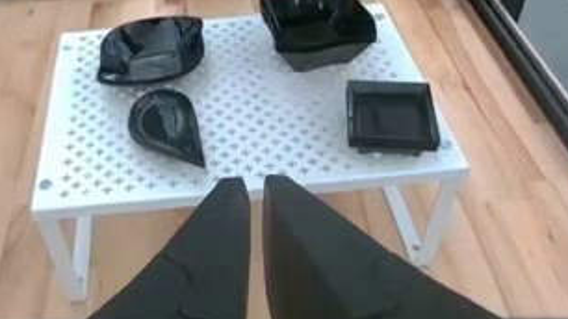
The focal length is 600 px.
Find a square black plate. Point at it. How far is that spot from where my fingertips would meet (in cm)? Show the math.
Where the fingertips would meet: pixel (260, 200), depth ~ 10.9 cm
Square black plate: pixel (392, 106), depth ~ 45.9 cm
Ahead = object depth - fingertip depth = 45.9 - 10.9 = 35.0 cm
Right of the fingertips ~ 13.5 cm
Down from the fingertips ~ -1.2 cm
Straight-line distance = sqrt(ahead**2 + right**2 + down**2) = sqrt(35.0**2 + 13.5**2 + (-1.2)**2) = 37.5 cm
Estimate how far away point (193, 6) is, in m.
0.850
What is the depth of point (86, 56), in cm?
55.7
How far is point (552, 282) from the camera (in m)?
0.508
